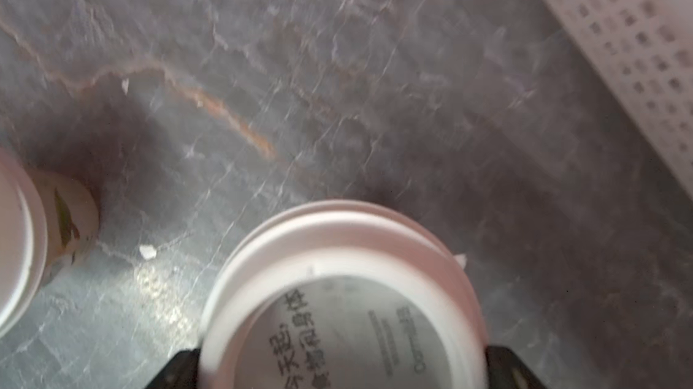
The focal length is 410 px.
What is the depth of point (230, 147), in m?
0.215
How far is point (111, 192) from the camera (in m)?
0.210
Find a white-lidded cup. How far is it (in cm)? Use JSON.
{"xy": [343, 378], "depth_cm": 9.5}
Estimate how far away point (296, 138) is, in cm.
21.7
